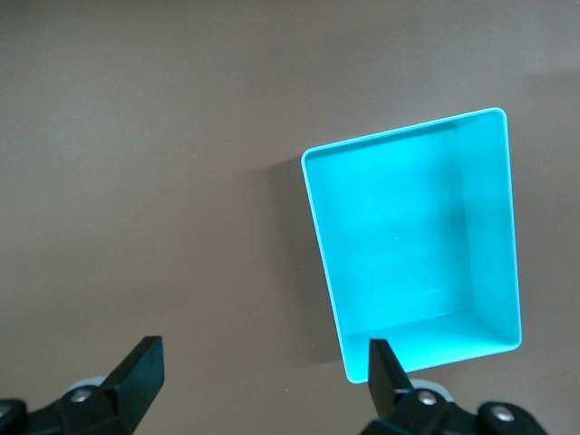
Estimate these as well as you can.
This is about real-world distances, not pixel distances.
Input: distance from pixel (380, 144) to pixel (15, 70)?
Output: 503 mm.
Input: Compute the depth of pixel (186, 184) in camera coordinates.
Output: 503 mm.
Input: distance camera pixel (178, 204)
Output: 509 mm.
Input: From pixel (186, 184), how far is pixel (394, 68)?
Output: 333 mm.
Input: Tell me how far into the scene pixel (394, 68) sits, measured from the camera.
Output: 478 mm.
Input: At what distance from the camera does pixel (415, 136) appear?
Output: 498 mm.
Input: What depth would a depth sensor at the camera report for pixel (380, 144)?
Output: 499 mm.
